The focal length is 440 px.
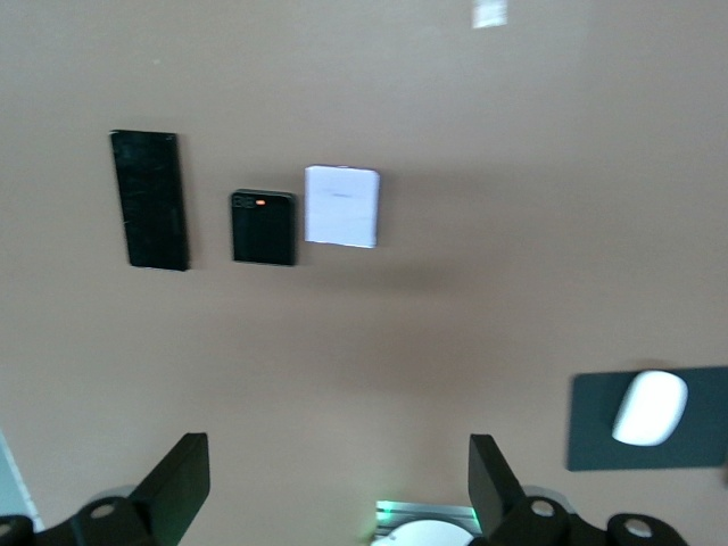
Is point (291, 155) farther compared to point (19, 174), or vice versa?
point (19, 174)

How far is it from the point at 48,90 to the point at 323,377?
0.446m

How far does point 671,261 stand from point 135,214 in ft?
1.967

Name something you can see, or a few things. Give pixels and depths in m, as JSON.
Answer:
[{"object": "small black phone", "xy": [263, 225], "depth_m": 0.490}, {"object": "white phone", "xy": [342, 205], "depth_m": 0.474}]

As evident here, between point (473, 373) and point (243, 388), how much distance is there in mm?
306

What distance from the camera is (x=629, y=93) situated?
417mm

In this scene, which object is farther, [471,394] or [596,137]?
[471,394]

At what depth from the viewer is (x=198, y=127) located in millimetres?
464

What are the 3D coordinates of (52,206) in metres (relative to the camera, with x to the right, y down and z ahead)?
(-0.370, -0.084, 0.514)

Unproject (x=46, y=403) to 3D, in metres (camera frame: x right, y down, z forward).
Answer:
(-0.471, 0.183, 0.639)

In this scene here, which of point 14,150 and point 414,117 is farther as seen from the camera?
point 14,150

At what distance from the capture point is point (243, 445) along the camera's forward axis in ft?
2.104

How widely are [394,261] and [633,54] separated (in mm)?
303

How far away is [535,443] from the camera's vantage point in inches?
23.44

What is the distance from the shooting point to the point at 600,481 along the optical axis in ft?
2.015

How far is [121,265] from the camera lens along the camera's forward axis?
1.765 ft

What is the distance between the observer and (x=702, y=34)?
1.291 ft

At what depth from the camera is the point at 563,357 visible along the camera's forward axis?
539 millimetres
